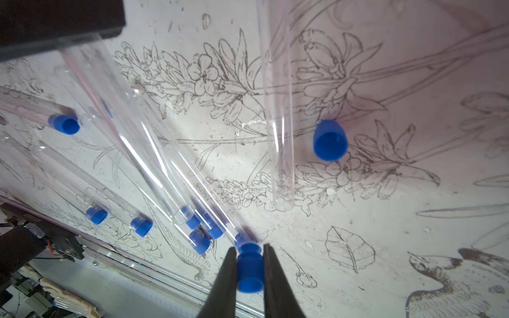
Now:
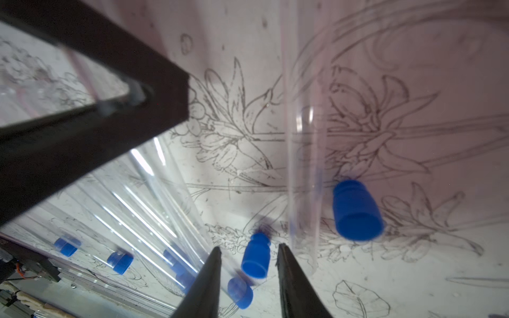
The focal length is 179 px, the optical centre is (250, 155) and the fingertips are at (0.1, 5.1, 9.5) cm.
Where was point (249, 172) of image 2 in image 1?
[251, 124]
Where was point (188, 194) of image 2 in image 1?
[203, 151]
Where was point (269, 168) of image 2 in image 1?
[266, 118]
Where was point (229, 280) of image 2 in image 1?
[236, 235]
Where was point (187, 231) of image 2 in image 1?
[201, 187]
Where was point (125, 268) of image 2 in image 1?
[145, 232]
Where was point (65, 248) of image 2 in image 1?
[95, 216]
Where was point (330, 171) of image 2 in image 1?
[313, 117]
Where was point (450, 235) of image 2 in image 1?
[411, 167]
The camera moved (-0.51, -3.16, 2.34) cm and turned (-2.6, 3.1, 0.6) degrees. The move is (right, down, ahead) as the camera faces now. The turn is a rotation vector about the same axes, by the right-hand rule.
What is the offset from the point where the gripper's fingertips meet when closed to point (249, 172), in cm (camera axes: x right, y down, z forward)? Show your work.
Match in image 1: (251, 124)
Lens distortion: small
Corrected for the turn = (251, 124) rotated by (2.6, -3.1, -0.6) degrees = (241, 116)
Parallax in y = 116 - 172 = -56 px
Pixels from centre = 116 - 155 = -39 px
Depth = (focal length * move down - pixels from centre * move ahead) / parallax = (179 * (-3.16) - (-39) * 2.34) / (-56) = (-565.64 - (-91.26)) / (-56) = -474.38 / (-56) = 8.5 cm
Right of the camera = (x - centre x) * depth / focal length = (249 - 250) * 8.5 / 179 = 0.0 cm
Down from the camera = (y - centre y) * depth / focal length = (172 - 155) * 8.5 / 179 = 0.8 cm
Offset = (right, down, depth) - fingertips = (0.0, 0.8, 8.5) - (0.1, 5.1, 9.5) = (-0.1, -4.3, -1.0) cm
Between the fingers? no
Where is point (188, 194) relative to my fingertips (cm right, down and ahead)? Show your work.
Match in image 1: (203, 151)
Lens distortion: small
Corrected for the turn = (203, 151) rotated by (2.6, -3.1, -0.6) degrees = (192, 143)
Parallax in y = 143 - 194 = -51 px
Pixels from centre = 143 - 155 = -12 px
Depth = (focal length * move down - pixels from centre * move ahead) / parallax = (179 * (-3.16) - (-12) * 2.34) / (-51) = (-565.64 - (-28.08)) / (-51) = -537.56 / (-51) = 10.5 cm
Right of the camera ~ -3.6 cm
Down from the camera ~ 2.1 cm
Offset = (right, down, depth) - fingertips = (-3.6, 2.1, 10.5) - (0.1, 5.1, 9.5) = (-3.7, -3.0, 1.0) cm
Between the fingers? no
